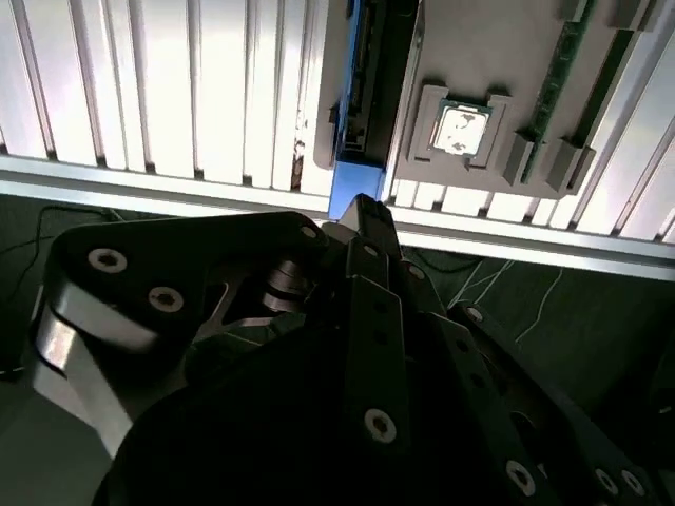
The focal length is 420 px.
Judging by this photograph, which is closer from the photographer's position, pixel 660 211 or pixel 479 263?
pixel 660 211

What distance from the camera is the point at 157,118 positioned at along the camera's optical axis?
1.047ft

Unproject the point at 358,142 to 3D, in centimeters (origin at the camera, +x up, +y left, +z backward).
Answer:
(4.3, -0.9, -16.7)

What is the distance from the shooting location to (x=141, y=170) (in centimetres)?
34.1

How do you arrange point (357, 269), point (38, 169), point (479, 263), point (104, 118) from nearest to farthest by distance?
point (357, 269) → point (104, 118) → point (38, 169) → point (479, 263)

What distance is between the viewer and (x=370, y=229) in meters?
0.14

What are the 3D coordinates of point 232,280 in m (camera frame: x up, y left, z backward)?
(-0.007, 0.024, -0.098)

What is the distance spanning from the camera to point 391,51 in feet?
0.49

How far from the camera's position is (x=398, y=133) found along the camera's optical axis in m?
0.17

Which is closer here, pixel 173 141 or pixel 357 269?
pixel 357 269

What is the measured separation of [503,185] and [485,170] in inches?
1.09

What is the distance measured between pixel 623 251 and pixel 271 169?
0.32 m

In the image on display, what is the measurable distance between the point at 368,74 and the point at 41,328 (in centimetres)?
13.1

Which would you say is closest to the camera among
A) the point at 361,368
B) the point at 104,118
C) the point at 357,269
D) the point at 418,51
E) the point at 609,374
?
the point at 361,368

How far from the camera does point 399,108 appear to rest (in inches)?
6.34

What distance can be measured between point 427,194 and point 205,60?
198 mm

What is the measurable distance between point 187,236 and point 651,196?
38.9cm

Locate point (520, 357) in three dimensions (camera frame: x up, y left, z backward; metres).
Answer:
(-0.028, -0.048, -0.109)

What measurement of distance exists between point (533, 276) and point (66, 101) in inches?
56.36

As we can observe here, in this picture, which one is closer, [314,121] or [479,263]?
[314,121]

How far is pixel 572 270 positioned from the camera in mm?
1414

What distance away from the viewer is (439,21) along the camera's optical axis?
27.4 centimetres

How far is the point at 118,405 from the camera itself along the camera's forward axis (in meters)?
0.07
